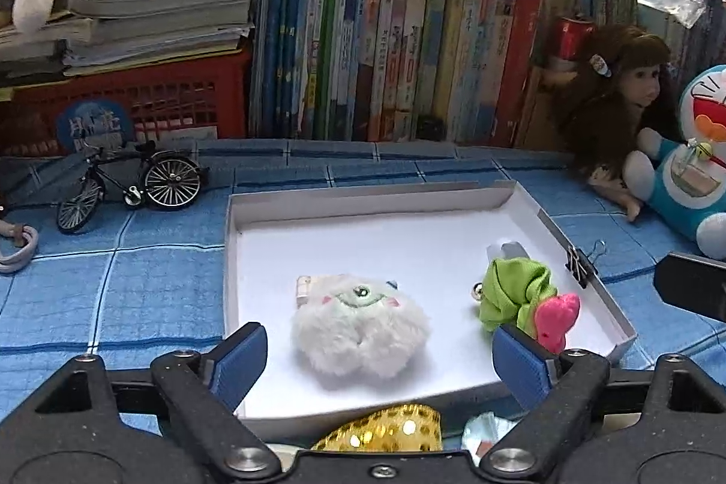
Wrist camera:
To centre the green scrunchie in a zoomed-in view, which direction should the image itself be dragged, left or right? left
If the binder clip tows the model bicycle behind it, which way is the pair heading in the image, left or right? right
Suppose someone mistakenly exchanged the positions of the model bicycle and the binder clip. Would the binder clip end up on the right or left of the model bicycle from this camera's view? left
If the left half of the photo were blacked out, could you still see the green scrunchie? yes
